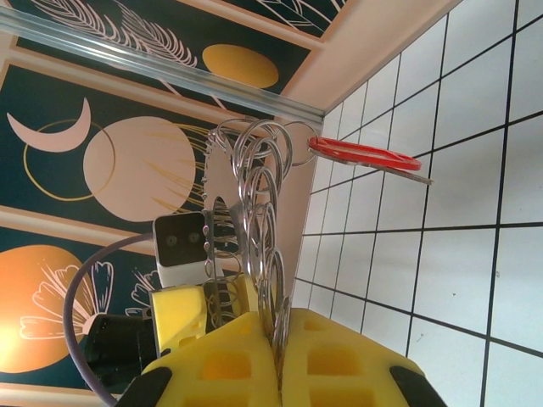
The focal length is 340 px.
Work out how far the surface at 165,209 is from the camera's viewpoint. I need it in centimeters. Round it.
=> Looks like 80 cm.
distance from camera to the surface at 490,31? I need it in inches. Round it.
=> Roughly 14 in from the viewpoint.
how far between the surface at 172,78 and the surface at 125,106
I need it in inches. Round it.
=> The distance is about 5 in.
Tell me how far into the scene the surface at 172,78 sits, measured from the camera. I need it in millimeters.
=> Depth: 817 mm.
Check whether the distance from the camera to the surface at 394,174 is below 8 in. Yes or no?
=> No
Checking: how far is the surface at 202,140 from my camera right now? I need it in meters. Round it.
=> 0.84 m.
